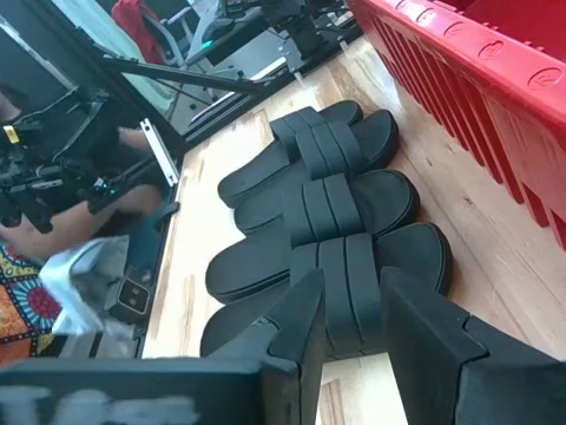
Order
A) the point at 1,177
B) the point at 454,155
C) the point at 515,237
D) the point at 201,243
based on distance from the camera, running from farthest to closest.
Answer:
the point at 1,177, the point at 201,243, the point at 454,155, the point at 515,237

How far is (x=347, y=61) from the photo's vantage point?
699 millimetres

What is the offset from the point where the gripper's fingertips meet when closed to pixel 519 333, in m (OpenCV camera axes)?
(0.148, 0.067, 0.149)

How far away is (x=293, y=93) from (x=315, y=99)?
85 millimetres

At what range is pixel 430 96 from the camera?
0.374 metres

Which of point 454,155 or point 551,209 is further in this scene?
point 454,155

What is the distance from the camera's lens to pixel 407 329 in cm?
8.0

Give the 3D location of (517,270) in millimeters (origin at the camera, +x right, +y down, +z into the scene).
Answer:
(185, 46, 285)

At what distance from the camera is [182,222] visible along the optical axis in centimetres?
66.6

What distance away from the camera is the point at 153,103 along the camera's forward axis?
0.826 meters

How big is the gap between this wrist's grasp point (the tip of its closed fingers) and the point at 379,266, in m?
0.221

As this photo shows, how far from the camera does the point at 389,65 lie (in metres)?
0.509

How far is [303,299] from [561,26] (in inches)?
19.05

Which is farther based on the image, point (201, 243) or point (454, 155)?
point (201, 243)

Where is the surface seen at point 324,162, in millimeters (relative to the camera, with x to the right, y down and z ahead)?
(50, -58, 444)

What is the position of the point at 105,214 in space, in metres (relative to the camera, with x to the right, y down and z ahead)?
(-0.412, 0.004, 0.930)

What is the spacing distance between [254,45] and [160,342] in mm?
864

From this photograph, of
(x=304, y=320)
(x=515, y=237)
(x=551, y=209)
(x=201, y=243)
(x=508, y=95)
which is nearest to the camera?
(x=304, y=320)

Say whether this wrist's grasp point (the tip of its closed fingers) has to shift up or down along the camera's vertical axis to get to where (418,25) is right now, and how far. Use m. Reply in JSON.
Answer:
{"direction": "up", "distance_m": 0.119}

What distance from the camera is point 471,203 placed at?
0.349 meters

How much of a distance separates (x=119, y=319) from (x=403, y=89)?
501 mm

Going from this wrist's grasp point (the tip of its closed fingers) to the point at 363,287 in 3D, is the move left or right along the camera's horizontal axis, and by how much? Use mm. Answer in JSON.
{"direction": "right", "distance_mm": 43}

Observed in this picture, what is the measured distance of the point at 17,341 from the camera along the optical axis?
1.845 m

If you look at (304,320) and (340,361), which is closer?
(304,320)

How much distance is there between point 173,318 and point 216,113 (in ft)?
1.650

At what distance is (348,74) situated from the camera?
2.180ft

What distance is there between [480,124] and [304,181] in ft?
0.852
